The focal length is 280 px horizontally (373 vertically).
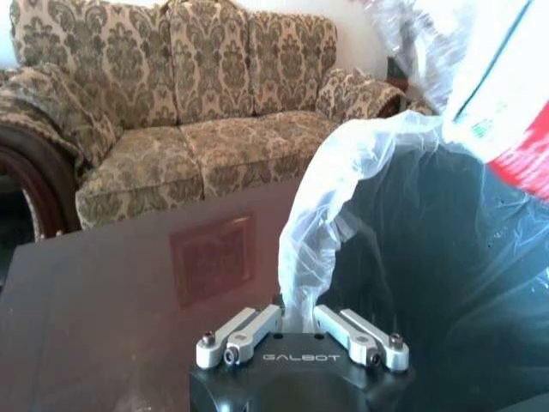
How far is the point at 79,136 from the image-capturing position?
3.996 ft

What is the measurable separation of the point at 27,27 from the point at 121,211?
34.34 inches

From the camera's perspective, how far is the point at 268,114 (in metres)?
2.027

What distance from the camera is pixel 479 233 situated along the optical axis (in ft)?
0.893

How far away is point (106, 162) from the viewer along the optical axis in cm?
127.9

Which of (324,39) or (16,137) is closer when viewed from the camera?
(16,137)

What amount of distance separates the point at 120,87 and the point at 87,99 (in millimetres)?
257

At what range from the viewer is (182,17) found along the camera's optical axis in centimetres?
170.4

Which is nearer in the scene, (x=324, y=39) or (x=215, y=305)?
(x=215, y=305)

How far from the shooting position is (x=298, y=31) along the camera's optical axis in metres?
2.030

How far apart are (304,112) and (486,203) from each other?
1.921 metres

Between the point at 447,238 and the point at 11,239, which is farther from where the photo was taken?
the point at 11,239

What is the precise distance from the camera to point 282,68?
201.1 cm

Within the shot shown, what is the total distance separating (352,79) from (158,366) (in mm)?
1904

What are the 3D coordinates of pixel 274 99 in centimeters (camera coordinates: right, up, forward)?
(-1.4, 59.0, 202.9)

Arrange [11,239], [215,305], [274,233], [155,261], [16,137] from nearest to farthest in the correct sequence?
[215,305]
[155,261]
[274,233]
[16,137]
[11,239]

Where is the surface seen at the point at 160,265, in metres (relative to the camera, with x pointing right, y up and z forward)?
(-0.317, -0.120, 0.760)

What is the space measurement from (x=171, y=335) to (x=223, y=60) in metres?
1.564

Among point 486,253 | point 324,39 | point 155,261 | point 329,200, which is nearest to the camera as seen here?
point 329,200

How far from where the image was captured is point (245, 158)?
1447mm

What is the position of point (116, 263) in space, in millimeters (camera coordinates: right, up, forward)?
(-440, -117, 759)

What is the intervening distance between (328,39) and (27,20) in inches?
72.13

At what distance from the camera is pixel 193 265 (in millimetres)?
764
